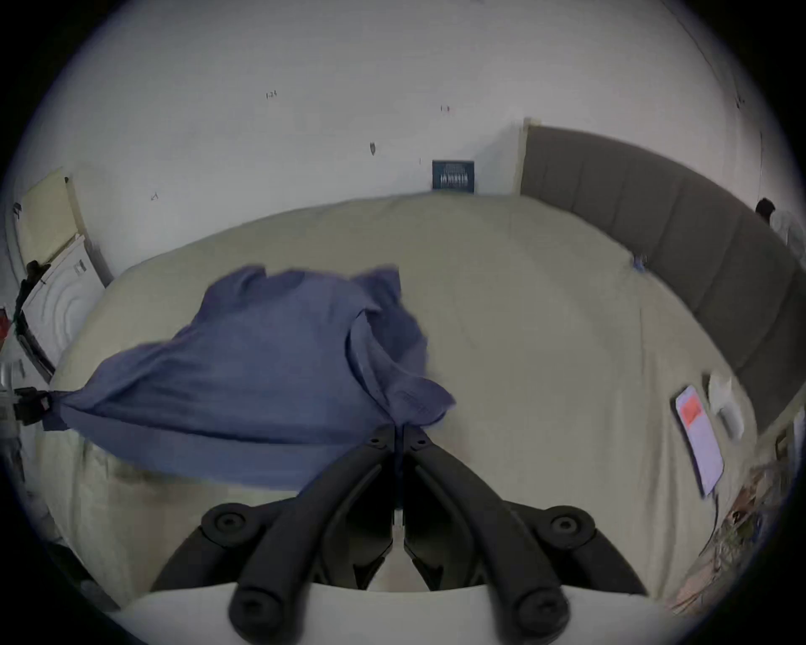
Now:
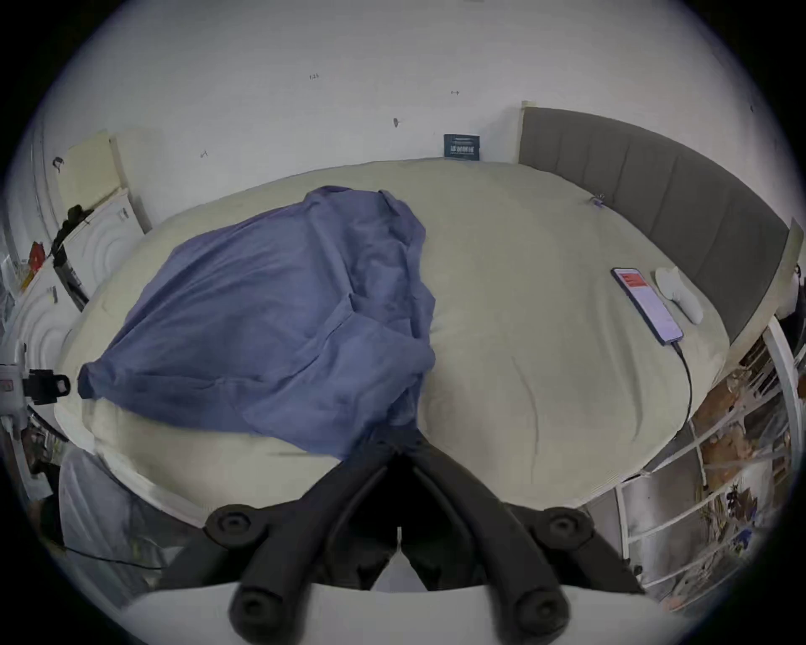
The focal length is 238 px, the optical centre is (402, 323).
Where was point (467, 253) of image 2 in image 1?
[508, 469]
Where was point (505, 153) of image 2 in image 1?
[504, 181]
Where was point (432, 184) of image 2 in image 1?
[428, 253]
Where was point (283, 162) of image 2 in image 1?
[241, 205]
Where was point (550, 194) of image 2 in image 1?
[586, 259]
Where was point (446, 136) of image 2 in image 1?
[434, 163]
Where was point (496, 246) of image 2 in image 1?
[551, 434]
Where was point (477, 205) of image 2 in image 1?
[505, 308]
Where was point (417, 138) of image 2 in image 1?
[400, 168]
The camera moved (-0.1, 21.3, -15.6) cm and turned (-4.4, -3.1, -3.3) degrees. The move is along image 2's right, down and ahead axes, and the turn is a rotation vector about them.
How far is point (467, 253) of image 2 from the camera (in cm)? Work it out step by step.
In image 1: (508, 469)
Lens distortion: too large to triangulate
Estimated depth: about 32.1 cm
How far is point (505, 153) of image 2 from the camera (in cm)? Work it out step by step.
In image 1: (504, 181)
Lens distortion: too large to triangulate
Estimated depth: about 93.9 cm
